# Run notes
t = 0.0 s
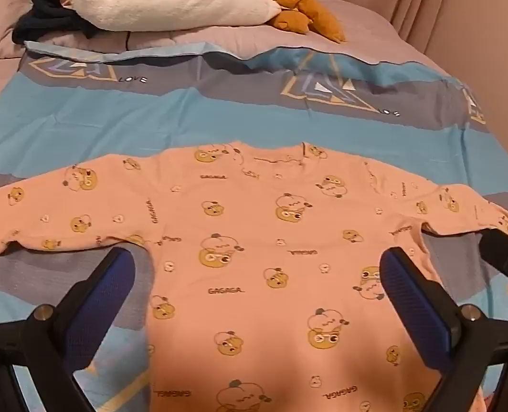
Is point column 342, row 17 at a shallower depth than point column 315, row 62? nope
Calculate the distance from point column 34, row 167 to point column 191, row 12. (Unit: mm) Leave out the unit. 460
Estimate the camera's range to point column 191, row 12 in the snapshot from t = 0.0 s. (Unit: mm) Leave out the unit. 532
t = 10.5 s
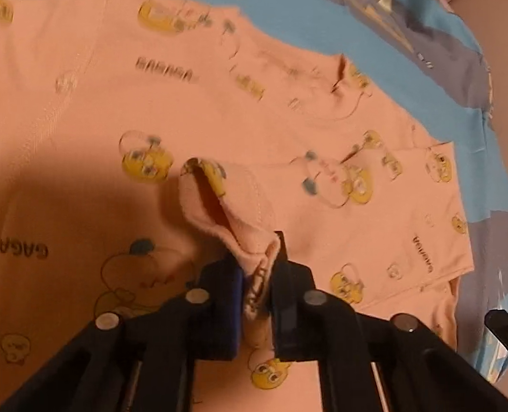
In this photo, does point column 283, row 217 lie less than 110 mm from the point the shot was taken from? nope
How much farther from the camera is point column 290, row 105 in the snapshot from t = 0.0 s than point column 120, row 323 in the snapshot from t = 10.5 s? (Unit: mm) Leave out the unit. 482
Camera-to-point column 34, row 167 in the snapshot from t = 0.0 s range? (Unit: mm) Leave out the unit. 327
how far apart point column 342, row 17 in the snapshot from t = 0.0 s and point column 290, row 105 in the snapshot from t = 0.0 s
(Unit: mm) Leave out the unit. 750
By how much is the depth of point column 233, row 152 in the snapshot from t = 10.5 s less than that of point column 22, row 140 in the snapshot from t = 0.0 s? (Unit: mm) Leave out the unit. 200
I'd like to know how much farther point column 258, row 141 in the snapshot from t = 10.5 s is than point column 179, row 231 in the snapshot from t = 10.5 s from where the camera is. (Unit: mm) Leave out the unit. 35
